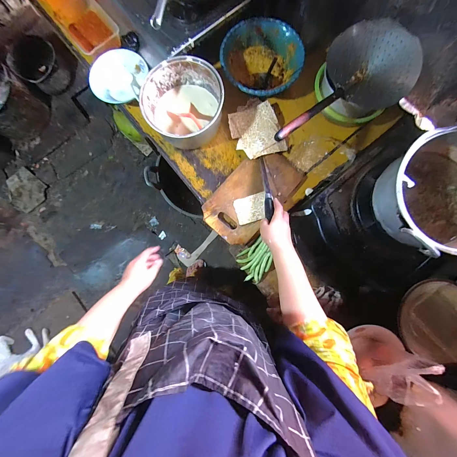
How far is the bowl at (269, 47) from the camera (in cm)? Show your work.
Edges: (219, 58), (305, 58)
Actual size ≈ 23.8 cm
Apparent size = 305 − 219 = 86 px
Focal length ≈ 240 px
Depth = focal length × actual size / apparent size = 240 × 23.8 / 86 = 66.4 cm
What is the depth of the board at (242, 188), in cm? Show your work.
Edges: (286, 158), (217, 233)
Actual size ≈ 27.5 cm
Apparent size = √((286 − 217)² + (233 − 158)²) = 102 px
Depth = focal length × actual size / apparent size = 240 × 27.5 / 102 = 64.7 cm
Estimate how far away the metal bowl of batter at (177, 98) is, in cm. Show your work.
Edges: (182, 55), (182, 150)
Actual size ≈ 24.8 cm
Apparent size = 150 − 55 = 95 px
Depth = focal length × actual size / apparent size = 240 × 24.8 / 95 = 62.7 cm
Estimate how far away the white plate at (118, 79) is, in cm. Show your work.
Edges: (89, 72), (148, 72)
Actual size ≈ 17.0 cm
Apparent size = 148 − 89 = 59 px
Depth = focal length × actual size / apparent size = 240 × 17.0 / 59 = 69.2 cm
